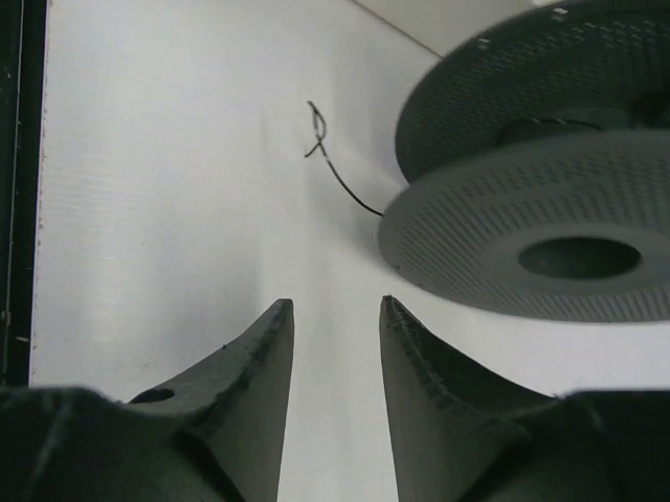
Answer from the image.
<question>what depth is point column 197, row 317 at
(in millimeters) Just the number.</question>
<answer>221</answer>
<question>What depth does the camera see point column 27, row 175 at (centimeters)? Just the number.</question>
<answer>19.3</answer>
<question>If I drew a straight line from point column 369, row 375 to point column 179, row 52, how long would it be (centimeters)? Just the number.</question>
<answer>20.9</answer>
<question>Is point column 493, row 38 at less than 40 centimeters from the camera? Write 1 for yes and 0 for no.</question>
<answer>1</answer>
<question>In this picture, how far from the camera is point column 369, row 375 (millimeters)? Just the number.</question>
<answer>270</answer>
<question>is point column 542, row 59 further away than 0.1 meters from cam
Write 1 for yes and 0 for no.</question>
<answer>1</answer>
